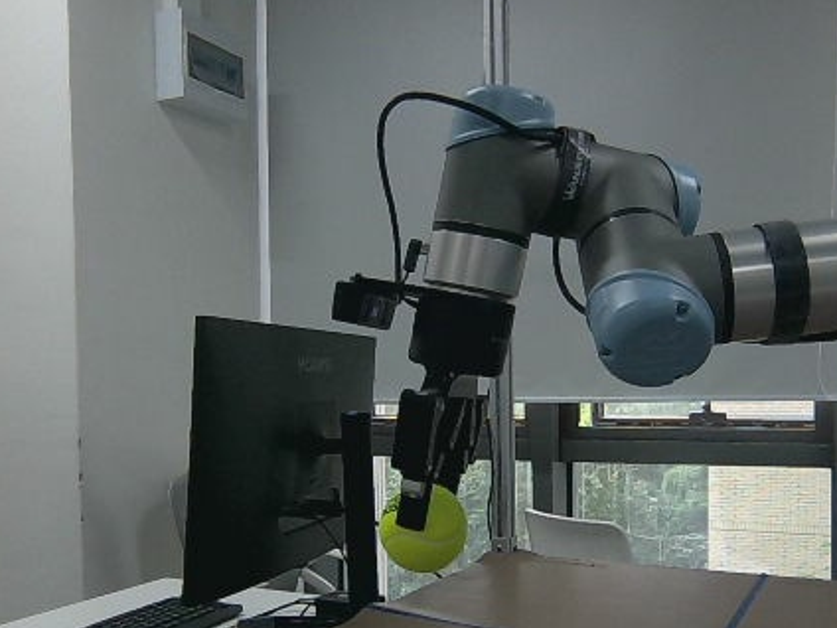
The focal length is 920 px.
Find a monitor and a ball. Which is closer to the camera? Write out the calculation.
Monitor: at (283, 392), depth ~ 115.2 cm
Ball: at (423, 549), depth ~ 66.1 cm
Depths: 66.1 < 115.2
Answer: ball
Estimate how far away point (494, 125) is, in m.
0.636
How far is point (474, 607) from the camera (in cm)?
109.2
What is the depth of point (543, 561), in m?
1.339
